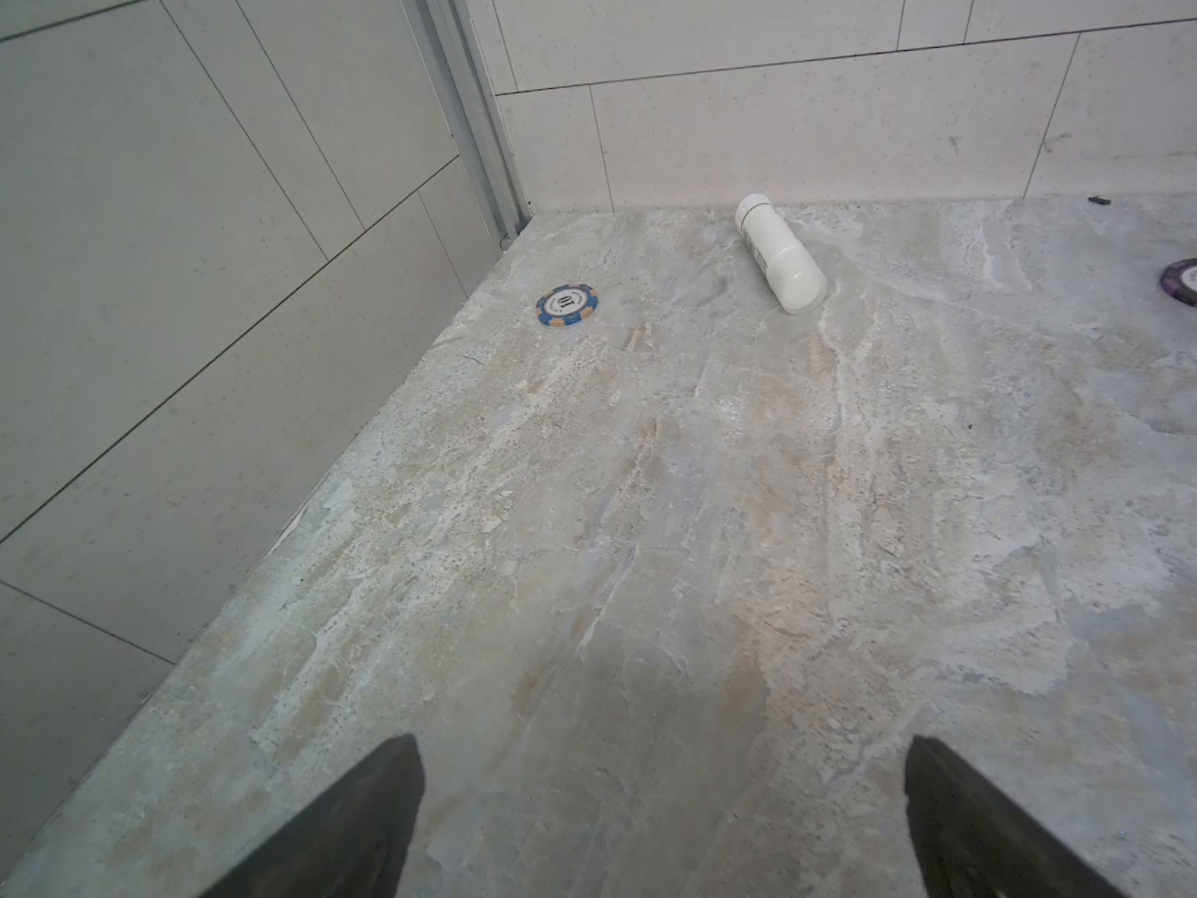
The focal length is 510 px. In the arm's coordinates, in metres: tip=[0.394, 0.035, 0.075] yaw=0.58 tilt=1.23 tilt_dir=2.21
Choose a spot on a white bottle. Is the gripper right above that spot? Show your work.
White bottle: at (793, 275)
Where the gripper would land: (694, 831)
Offset right in the image ≈ 0.068 m
Offset up in the image ≈ 0.227 m
Image right, in the arm's axes = (cos(yaw), sin(yaw)) = (cos(0.58), sin(0.58)) = (0.836, 0.548)
Image up, in the arm's axes = (-sin(yaw), cos(yaw)) = (-0.548, 0.836)
Move = offset right × image right + offset up × image up = 0.068 × (0.836, 0.548) + 0.227 × (-0.548, 0.836) = (-0.068, 0.227) m
Target = tip + move = (0.394, 0.035) + (-0.068, 0.227) = (0.326, 0.262) m
Distance to move = √((-0.068)² + 0.227²) = 0.237 m
Lined up (within 0.02 m)? 0.237 ≥ 0.02, so no
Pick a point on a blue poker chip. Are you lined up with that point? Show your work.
Blue poker chip: at (570, 303)
Where the gripper would land: (694, 831)
Offset right in the image ≈ -0.066 m
Offset up in the image ≈ 0.267 m
Image right, in the arm's axes = (cos(yaw), sin(yaw)) = (cos(0.58), sin(0.58)) = (0.836, 0.548)
Image up, in the arm's axes = (-sin(yaw), cos(yaw)) = (-0.548, 0.836)
Move = offset right × image right + offset up × image up = -0.066 × (0.836, 0.548) + 0.267 × (-0.548, 0.836) = (-0.201, 0.187) m
Target = tip + move = (0.394, 0.035) + (-0.201, 0.187) = (0.193, 0.222) m
Distance to move = √((-0.201)² + 0.187²) = 0.275 m
Lined up (within 0.02 m)? 0.275 ≥ 0.02, so no
